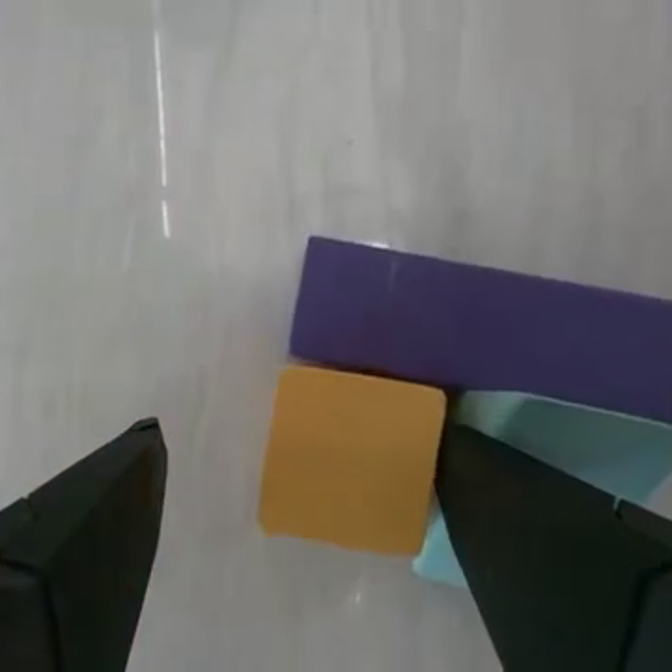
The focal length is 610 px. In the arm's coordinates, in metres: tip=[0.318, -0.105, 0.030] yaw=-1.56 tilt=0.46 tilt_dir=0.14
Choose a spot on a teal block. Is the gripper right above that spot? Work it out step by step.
Teal block: at (570, 448)
Where the gripper would land: (304, 447)
Error right in the image ≈ 0.048 m
Error up in the image ≈ -0.001 m
Image right, in the arm's axes = (cos(yaw), sin(yaw)) = (cos(-1.56), sin(-1.56)) = (0.011, -1.000)
Image up, in the arm's axes = (-sin(yaw), cos(yaw)) = (1.000, 0.011)
Move = error right · image right + error up · image up = 0.048 · (0.011, -1.000) + (-0.001) · (1.000, 0.011) = (0.000, -0.048) m
Goal = tip + move = (0.318, -0.105) + (0.000, -0.048) = (0.318, -0.153) m
Distance to move = √(0.000² + (-0.048)²) = 0.048 m
Lined up (within 0.02 m)? 0.048 ≥ 0.02, so no
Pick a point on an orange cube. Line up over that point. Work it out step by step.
Orange cube: at (353, 458)
Where the gripper would land: (304, 447)
Error right in the image ≈ 0.009 m
Error up in the image ≈ -0.002 m
Image right, in the arm's axes = (cos(yaw), sin(yaw)) = (cos(-1.56), sin(-1.56)) = (0.011, -1.000)
Image up, in the arm's axes = (-sin(yaw), cos(yaw)) = (1.000, 0.011)
Move = error right · image right + error up · image up = 0.009 · (0.011, -1.000) + (-0.002) · (1.000, 0.011) = (-0.002, -0.009) m
Goal = tip + move = (0.318, -0.105) + (-0.002, -0.009) = (0.316, -0.114) m
Distance to move = √((-0.002)² + (-0.009)²) = 0.009 m
Lined up already (within 0.02 m)? 0.009 < 0.02, so yes
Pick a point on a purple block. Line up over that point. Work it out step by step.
Purple block: at (495, 325)
Where the gripper would land: (304, 447)
Error right in the image ≈ 0.037 m
Error up in the image ≈ 0.023 m
Image right, in the arm's axes = (cos(yaw), sin(yaw)) = (cos(-1.56), sin(-1.56)) = (0.011, -1.000)
Image up, in the arm's axes = (-sin(yaw), cos(yaw)) = (1.000, 0.011)
Move = error right · image right + error up · image up = 0.037 · (0.011, -1.000) + 0.023 · (1.000, 0.011) = (0.023, -0.037) m
Goal = tip + move = (0.318, -0.105) + (0.023, -0.037) = (0.341, -0.142) m
Distance to move = √(0.023² + (-0.037)²) = 0.044 m
Lined up already (within 0.02 m)? 0.044 ≥ 0.02, so no
